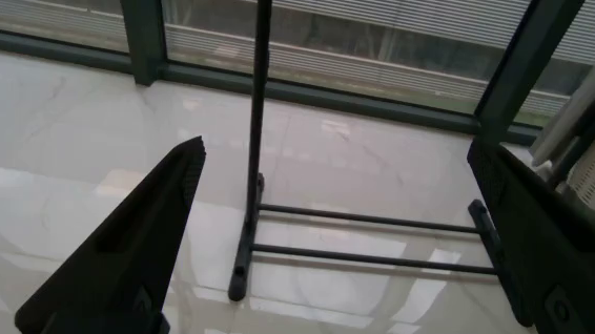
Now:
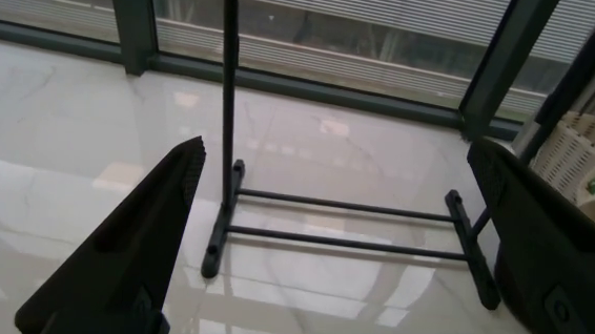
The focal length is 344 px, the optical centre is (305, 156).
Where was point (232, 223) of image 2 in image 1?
[256, 241]
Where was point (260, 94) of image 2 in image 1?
[269, 101]
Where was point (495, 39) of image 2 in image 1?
[513, 42]
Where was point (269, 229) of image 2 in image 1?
[294, 246]
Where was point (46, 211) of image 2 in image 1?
[63, 233]
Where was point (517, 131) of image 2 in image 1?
[536, 136]
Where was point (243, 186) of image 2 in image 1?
[263, 201]
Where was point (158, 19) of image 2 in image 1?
[166, 25]
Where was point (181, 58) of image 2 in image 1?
[191, 66]
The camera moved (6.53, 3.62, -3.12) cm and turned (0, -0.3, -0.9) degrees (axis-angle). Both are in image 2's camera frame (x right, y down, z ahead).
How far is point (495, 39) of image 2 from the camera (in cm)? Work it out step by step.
Match in image 1: (513, 42)
Lens distortion: small
Corrected for the turn = (513, 42) rotated by (0, 0.3, 0.9) degrees = (517, 45)
Parallax in x = 517 - 495 = 22 px
Pixels from centre = 517 - 305 = 212 px
Depth = (focal length * move right - pixels from centre * move ahead) / parallax = (344 * 6.53 - 212 * (-3.12)) / 22 = (2246.32 - (-661.44)) / 22 = 2907.76 / 22 = 132.2 cm
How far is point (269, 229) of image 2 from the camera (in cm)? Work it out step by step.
Match in image 1: (294, 246)
Lens distortion: small
Corrected for the turn = (294, 246) rotated by (0, 0.3, 0.9) degrees = (294, 246)
Parallax in x = 294 - 269 = 25 px
Pixels from centre = 294 - 305 = -11 px
Depth = (focal length * move right - pixels from centre * move ahead) / parallax = (344 * 6.53 - (-11) * (-3.12)) / 25 = (2246.32 - 34.32) / 25 = 2212 / 25 = 88.5 cm
